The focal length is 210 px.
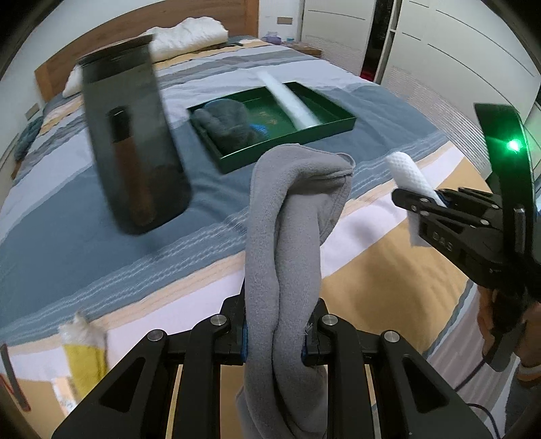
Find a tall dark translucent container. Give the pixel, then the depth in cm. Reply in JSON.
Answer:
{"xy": [132, 142], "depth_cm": 14.9}

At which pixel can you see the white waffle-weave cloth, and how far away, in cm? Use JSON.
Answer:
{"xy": [407, 176], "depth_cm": 18.9}

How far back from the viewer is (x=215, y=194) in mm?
285

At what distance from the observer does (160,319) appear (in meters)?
0.196

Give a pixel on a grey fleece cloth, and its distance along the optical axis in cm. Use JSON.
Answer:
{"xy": [290, 236], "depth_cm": 9.7}

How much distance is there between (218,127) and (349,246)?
0.889 ft

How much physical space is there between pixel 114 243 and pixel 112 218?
47 mm

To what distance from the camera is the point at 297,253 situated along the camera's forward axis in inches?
3.63

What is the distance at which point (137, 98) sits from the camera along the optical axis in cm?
15.0

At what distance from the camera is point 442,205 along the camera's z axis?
0.162 metres

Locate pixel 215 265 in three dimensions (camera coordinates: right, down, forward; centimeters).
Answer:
(-6.5, 4.3, 23.3)

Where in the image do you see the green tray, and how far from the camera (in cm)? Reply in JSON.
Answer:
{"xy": [338, 126], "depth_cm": 37.5}

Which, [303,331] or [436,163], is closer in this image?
[303,331]

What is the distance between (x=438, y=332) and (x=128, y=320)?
40.3 centimetres

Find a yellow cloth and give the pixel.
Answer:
(84, 358)

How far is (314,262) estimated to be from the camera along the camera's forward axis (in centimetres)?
9.2

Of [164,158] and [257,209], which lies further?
[164,158]

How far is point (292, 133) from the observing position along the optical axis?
32.3cm

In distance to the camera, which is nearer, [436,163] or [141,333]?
[141,333]

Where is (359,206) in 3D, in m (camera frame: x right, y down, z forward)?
(0.130, -0.033, 0.293)

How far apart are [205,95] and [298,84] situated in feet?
0.835

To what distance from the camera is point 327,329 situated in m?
0.073
